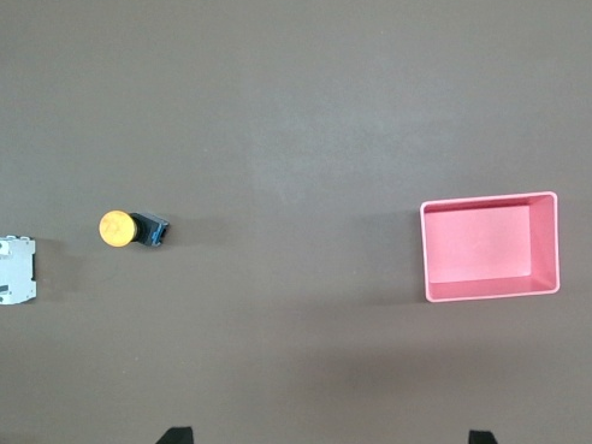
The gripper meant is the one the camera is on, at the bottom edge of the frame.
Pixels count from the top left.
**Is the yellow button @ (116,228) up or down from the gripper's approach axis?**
Go up.

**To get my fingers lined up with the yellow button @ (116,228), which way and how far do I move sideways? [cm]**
25.5 centimeters to the left.

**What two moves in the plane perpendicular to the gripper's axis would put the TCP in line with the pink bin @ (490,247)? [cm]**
You'd move 16.5 centimeters to the right and 4.4 centimeters up.

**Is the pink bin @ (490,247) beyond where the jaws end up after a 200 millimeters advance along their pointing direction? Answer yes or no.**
yes

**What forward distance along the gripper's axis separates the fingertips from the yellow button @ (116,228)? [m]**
Around 0.347 meters forward.

